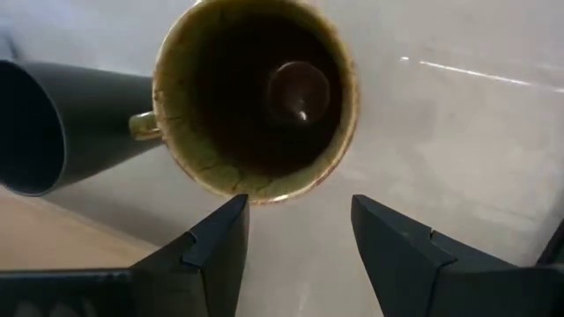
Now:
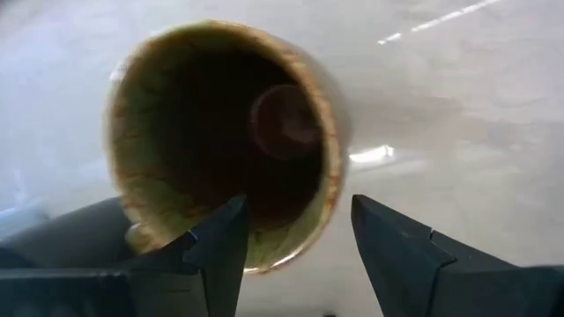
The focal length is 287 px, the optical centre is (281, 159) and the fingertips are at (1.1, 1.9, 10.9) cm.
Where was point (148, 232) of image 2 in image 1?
[160, 128]
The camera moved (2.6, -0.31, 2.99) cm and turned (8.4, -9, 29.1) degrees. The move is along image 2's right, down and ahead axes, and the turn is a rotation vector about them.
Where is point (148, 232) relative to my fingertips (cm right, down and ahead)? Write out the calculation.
Same point in image 1: (160, 128)
Lens distortion: small
Without the rotation = (160, 128) rotated by (-8.4, 9, -29.1) degrees = (218, 218)
Shift in x = 218 - 148 = 70 px
Pixels from centre = 218 - 281 = -63 px
Depth = (focal length * move right - pixels from centre * move ahead) / shift = (287 * 2.6 - (-63) * 2.99) / 70 = (746.2 - (-188.37)) / 70 = 934.57 / 70 = 13.4 cm
Right of the camera = (x - centre x) * depth / focal length = (148 - 281) * 13.4 / 287 = -6.2 cm
Down from the camera = (y - centre y) * depth / focal length = (232 - 159) * 13.4 / 287 = 3.4 cm
From the fingertips = (right, down, depth) - fingertips = (-6.2, 3.4, 13.4) - (1.1, 1.9, 10.9) = (-7.3, 1.5, 2.5) cm
Between the fingers? no
